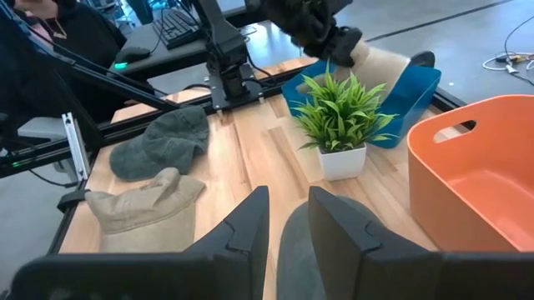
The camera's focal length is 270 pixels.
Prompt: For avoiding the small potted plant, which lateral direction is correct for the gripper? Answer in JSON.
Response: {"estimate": "left"}

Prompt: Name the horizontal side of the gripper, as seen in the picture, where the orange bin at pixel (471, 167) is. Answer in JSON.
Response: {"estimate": "right"}

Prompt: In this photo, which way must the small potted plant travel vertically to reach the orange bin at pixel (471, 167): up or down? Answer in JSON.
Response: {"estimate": "down"}

